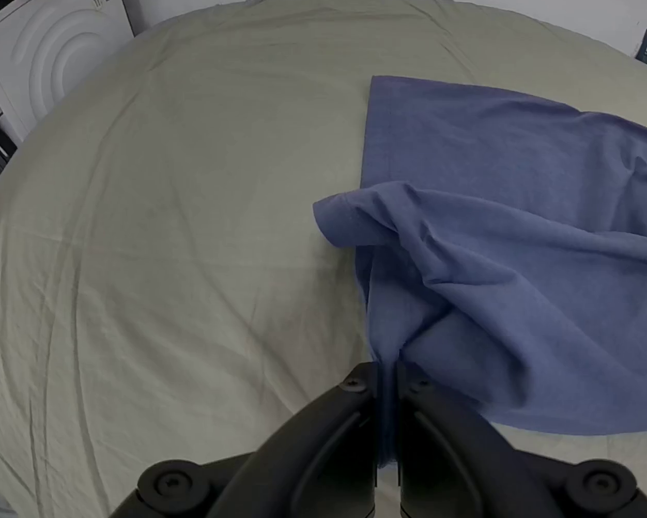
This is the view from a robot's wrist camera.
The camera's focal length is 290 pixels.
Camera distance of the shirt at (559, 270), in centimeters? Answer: 13.8 cm
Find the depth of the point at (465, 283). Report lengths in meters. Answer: 0.137 m
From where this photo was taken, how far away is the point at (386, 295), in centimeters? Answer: 14.7 cm
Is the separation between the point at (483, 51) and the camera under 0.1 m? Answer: No
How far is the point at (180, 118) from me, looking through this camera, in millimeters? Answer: 273 mm
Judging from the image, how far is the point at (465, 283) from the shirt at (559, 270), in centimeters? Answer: 6.9 cm
